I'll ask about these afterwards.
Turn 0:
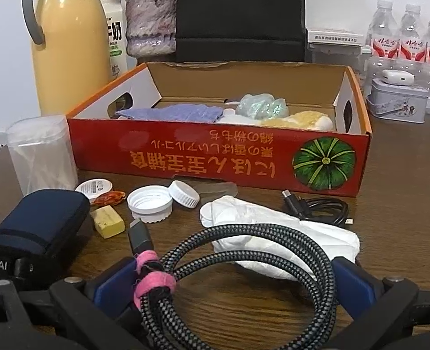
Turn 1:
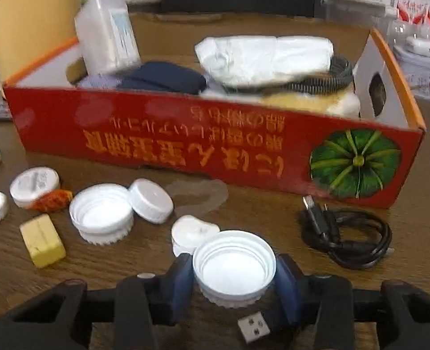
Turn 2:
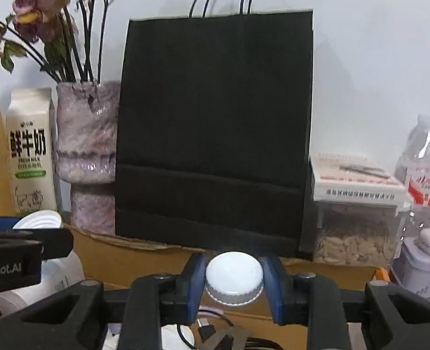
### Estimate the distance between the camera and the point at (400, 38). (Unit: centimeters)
39.0 centimetres.

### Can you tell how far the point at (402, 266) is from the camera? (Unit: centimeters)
35.6 centimetres.

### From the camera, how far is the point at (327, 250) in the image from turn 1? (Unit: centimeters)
18.1 centimetres.

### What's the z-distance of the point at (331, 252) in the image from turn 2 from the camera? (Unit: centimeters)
36.4 centimetres.

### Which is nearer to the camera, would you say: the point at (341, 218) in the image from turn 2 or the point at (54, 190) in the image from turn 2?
The point at (341, 218) in the image from turn 2.

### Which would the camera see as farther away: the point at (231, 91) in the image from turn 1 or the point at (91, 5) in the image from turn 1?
The point at (91, 5) in the image from turn 1.

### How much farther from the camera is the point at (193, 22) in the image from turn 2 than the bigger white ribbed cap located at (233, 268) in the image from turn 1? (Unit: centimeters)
25.4 centimetres.

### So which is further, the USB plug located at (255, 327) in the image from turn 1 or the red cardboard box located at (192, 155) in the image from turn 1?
The red cardboard box.

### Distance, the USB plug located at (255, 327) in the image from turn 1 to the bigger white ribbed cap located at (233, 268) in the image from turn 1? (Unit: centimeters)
3.5 centimetres.

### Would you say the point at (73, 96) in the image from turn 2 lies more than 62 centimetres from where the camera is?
No.

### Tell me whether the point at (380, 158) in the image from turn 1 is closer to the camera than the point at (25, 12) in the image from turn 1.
Yes.

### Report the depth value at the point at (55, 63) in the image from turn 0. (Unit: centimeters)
46.4 centimetres.

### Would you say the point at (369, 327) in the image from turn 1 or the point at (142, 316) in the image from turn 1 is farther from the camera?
The point at (369, 327) in the image from turn 1.

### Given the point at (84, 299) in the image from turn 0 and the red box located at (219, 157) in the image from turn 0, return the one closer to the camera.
The point at (84, 299) in the image from turn 0.

